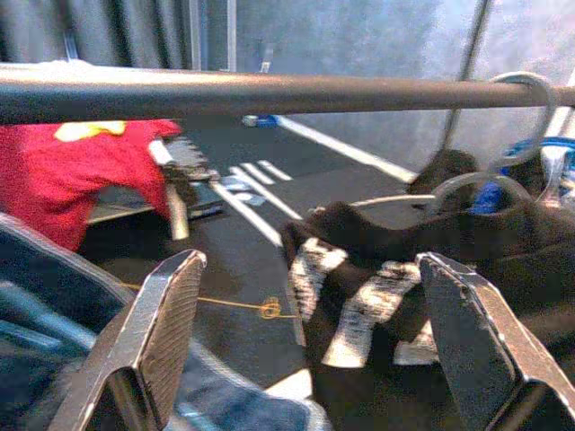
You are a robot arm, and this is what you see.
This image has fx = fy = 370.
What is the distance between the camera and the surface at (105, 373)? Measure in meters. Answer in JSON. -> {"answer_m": 0.065}
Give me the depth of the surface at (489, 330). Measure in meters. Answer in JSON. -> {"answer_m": 0.076}
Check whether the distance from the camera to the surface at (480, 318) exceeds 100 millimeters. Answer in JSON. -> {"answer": false}
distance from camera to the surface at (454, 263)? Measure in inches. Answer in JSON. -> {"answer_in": 4.0}
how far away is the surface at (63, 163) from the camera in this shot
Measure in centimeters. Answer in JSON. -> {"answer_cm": 101.7}
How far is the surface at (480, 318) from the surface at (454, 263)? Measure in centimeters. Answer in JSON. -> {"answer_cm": 2.5}
